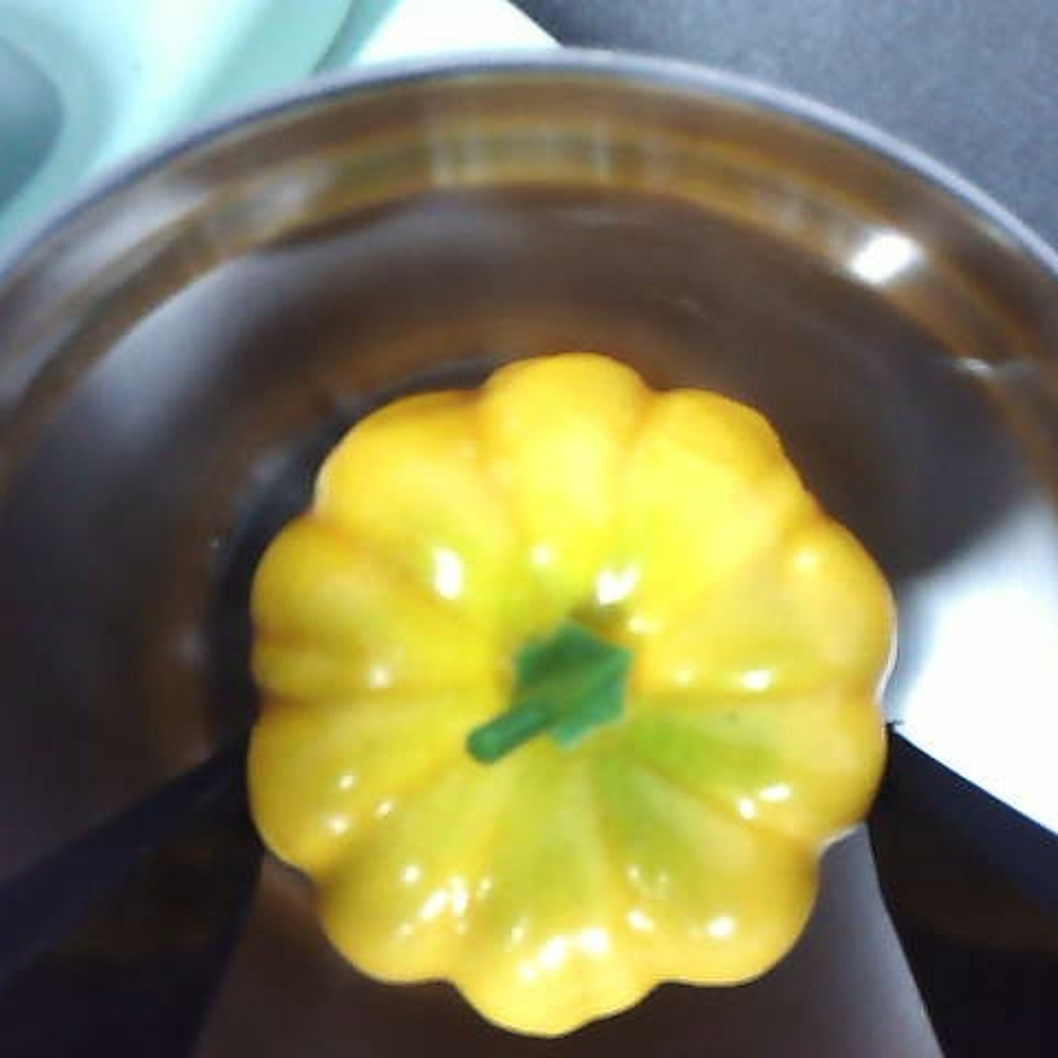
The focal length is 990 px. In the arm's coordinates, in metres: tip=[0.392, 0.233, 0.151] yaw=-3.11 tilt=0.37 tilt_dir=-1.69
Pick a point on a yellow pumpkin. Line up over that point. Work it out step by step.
Yellow pumpkin: at (549, 662)
Spot straight below the gripper: (572, 764)
Gap right in the image ≈ -0.004 m
Gap up in the image ≈ 0.016 m
Image right, in the arm's axes = (cos(yaw), sin(yaw)) = (cos(-3.11), sin(-3.11)) = (-1.000, -0.032)
Image up, in the arm's axes = (-sin(yaw), cos(yaw)) = (0.032, -1.000)
Move = gap right * image right + gap up * image up = -0.004 * (-1.000, -0.032) + 0.016 * (0.032, -1.000) = (0.005, -0.016) m
Goal = tip + move = (0.392, 0.233) + (0.005, -0.016) = (0.397, 0.217) m
Distance to move = sqrt(0.005^2 + (-0.016)^2) = 0.017 m
Lined up before the move (within 0.02 m)? 0.017 < 0.02, so yes
